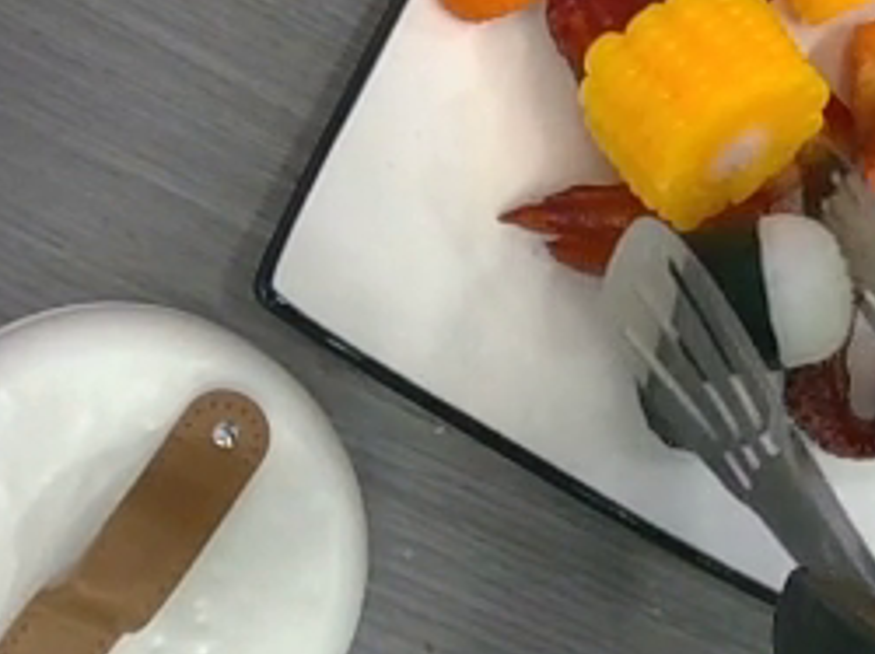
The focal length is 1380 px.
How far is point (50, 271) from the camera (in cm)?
30.2
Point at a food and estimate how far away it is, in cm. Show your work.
Pixel: (701, 92)
Edge pixels: (611, 162), (791, 35)
Size in pixels = √((791 − 611)² + (162 − 35)²) = 220 px
Physical size ≈ 4.5 cm
Depth = focal length × physical size / size in pixels = 1380 × 4.5 / 220 = 28.2 cm
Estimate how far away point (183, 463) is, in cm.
28.0
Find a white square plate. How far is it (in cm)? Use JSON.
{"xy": [460, 187], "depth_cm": 31.2}
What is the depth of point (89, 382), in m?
0.281
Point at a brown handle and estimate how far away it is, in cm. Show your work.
Pixel: (113, 554)
Edge pixels: (94, 537), (168, 596)
Size in pixels = √((168 − 94)² + (596 − 537)²) = 95 px
Physical size ≈ 1.8 cm
Depth = focal length × physical size / size in pixels = 1380 × 1.8 / 95 = 26.1 cm
